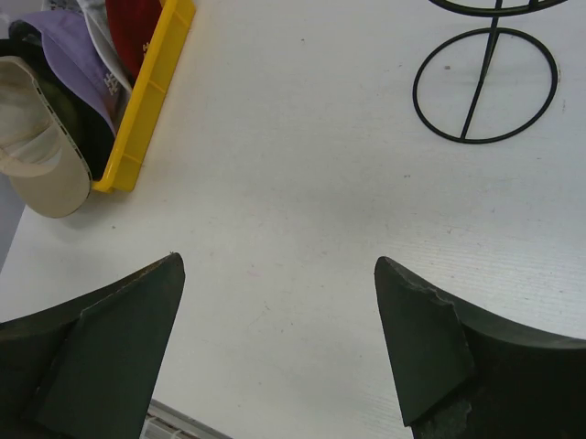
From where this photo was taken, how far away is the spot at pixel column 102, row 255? About 0.572 meters.
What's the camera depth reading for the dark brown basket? Not in the image.
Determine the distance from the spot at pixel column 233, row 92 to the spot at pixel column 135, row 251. About 0.285 meters.
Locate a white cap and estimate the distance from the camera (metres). column 41, row 165, 0.573 meters
